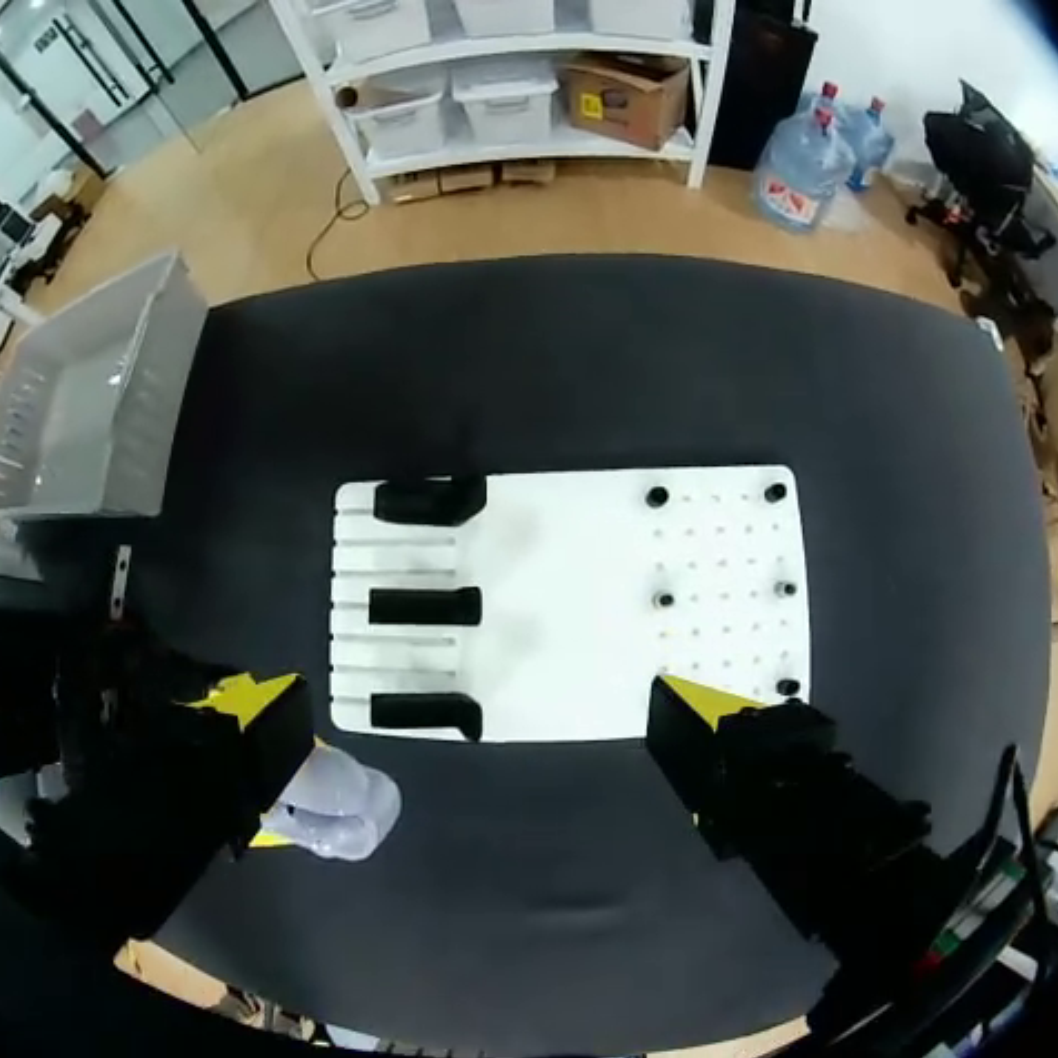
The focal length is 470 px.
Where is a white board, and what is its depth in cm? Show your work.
Location: (574, 561)
Opposite edges: (563, 474), (572, 739)
Size in pixels = √((572 - 563)² + (739 - 474)²) = 265 px
Physical size ≈ 15.5 cm
Depth = focal length × physical size / size in pixels = 470 × 15.5 / 265 = 27.5 cm
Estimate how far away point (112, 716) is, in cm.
12.2
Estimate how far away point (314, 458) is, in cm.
31.0
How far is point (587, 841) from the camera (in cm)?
23.3
